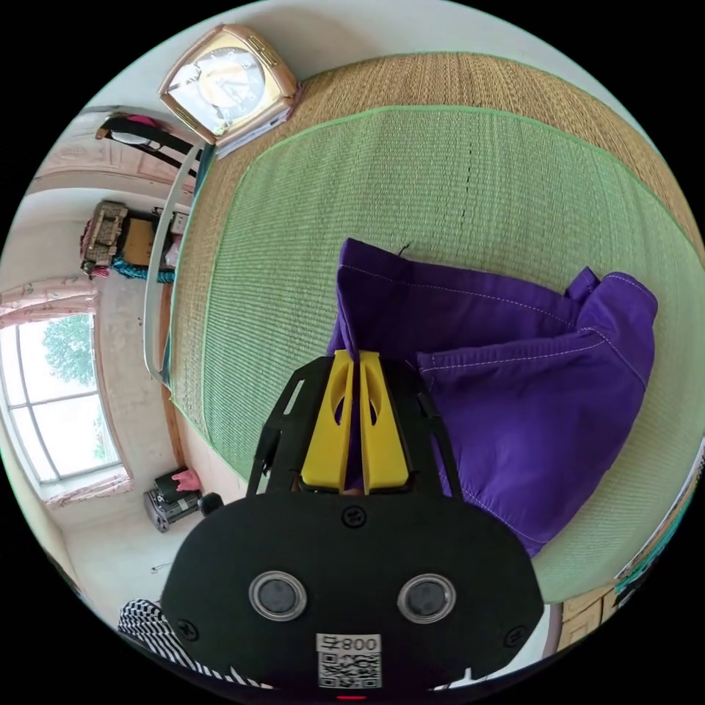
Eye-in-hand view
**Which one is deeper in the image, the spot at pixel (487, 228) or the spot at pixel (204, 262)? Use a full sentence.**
Comparing the spot at pixel (204, 262) with the spot at pixel (487, 228), the object at greater depth is the spot at pixel (204, 262).

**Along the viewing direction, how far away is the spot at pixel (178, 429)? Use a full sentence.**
The spot at pixel (178, 429) has a depth from the camera of 215.9cm.

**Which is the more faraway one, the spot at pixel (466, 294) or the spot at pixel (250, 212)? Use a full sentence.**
Of the spot at pixel (466, 294) and the spot at pixel (250, 212), the more remote from the camera is the spot at pixel (250, 212).

